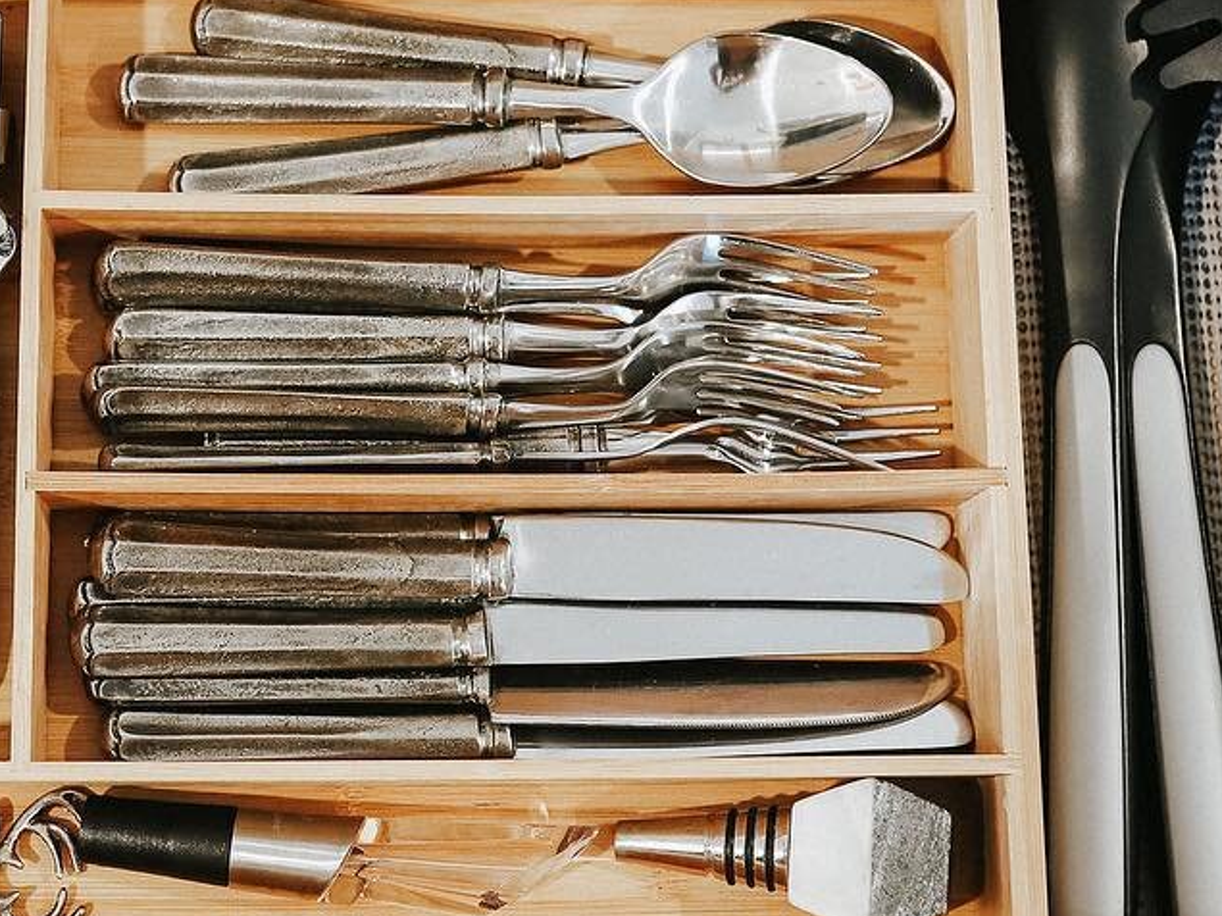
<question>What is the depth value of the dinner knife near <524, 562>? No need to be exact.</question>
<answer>0.70m.</answer>
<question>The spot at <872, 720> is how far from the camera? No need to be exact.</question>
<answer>0.69m.</answer>
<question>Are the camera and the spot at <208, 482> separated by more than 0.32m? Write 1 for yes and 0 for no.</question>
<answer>1</answer>
